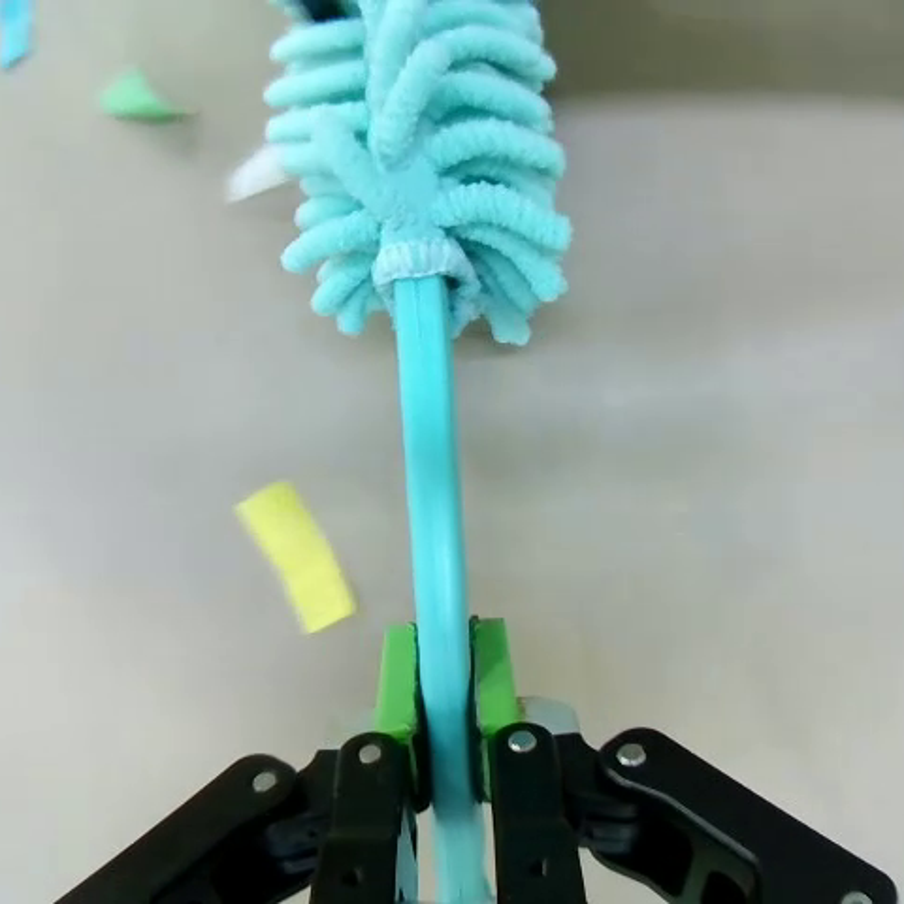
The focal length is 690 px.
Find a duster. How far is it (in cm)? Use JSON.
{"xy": [420, 134], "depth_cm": 12.0}
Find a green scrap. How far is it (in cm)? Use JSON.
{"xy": [136, 96], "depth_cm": 24.0}
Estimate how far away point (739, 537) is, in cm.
19.8
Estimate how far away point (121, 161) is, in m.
0.24
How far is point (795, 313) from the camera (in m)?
0.19
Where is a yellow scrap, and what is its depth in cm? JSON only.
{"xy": [294, 558], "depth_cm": 23.0}
